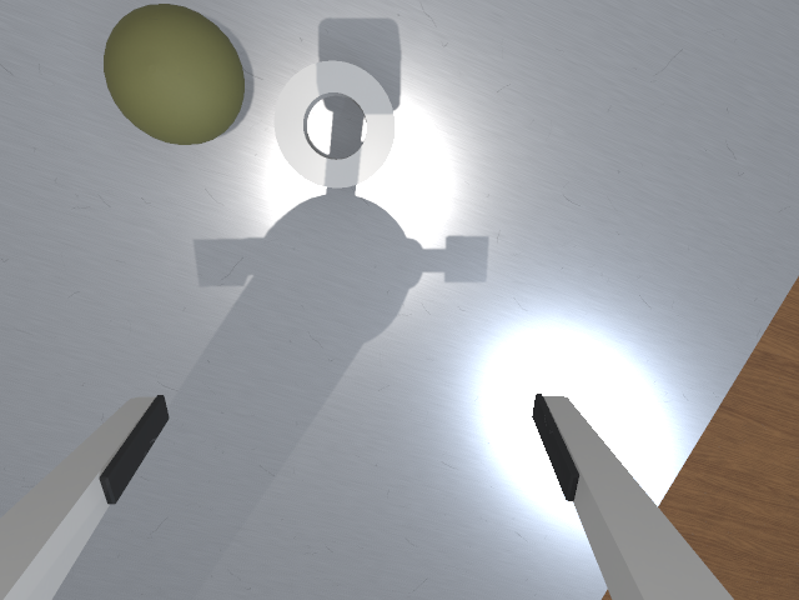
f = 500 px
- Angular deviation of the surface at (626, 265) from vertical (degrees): 90
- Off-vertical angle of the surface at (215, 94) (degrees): 39
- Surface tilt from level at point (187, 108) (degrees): 37
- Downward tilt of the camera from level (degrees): 72
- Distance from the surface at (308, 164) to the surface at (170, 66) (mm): 75
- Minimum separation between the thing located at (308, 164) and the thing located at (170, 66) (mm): 15
